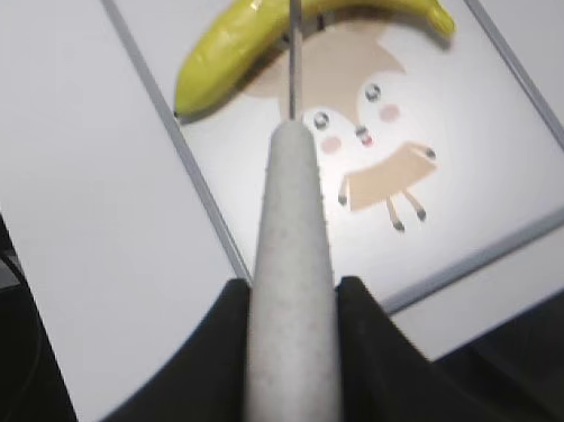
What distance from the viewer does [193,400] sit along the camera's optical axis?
0.076m

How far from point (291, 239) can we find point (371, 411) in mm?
41

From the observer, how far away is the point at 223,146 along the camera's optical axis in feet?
1.217

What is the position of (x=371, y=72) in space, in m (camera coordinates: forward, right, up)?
(0.363, 0.059, 0.092)

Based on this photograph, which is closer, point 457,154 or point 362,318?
point 362,318

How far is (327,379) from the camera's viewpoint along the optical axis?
91 millimetres

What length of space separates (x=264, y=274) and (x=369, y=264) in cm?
24.4

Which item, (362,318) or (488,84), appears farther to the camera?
(488,84)

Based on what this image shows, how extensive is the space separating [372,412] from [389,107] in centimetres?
30.1

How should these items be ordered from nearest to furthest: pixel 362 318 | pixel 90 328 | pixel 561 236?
pixel 362 318 < pixel 561 236 < pixel 90 328

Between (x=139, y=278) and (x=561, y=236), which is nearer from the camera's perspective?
(x=561, y=236)

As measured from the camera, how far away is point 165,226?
37.1cm

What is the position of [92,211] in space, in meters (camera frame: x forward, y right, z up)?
(0.380, -0.128, 0.000)

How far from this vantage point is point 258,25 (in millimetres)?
347

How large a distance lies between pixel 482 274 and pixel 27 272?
0.297 meters

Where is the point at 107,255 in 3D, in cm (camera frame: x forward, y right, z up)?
(37.3, -11.6, -3.0)

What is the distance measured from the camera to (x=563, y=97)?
0.345 m

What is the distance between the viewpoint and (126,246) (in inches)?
14.67

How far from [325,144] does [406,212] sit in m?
0.069

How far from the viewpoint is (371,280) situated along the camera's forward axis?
0.341m

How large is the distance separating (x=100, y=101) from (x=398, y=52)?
20.8cm

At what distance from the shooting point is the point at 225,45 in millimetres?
349

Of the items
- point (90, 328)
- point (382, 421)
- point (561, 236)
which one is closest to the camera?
point (382, 421)
